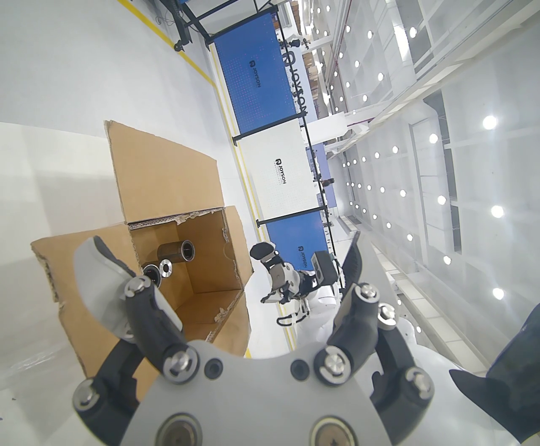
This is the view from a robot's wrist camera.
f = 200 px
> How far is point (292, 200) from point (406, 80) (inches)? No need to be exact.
Approximately 157 in
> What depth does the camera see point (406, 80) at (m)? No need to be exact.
Approximately 4.12 m
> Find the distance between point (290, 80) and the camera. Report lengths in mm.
Approximately 2803 mm
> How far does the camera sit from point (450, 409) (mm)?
Approximately 302 mm
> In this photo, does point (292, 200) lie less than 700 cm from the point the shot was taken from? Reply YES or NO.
YES
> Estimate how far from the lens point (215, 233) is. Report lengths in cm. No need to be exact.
Approximately 53 cm
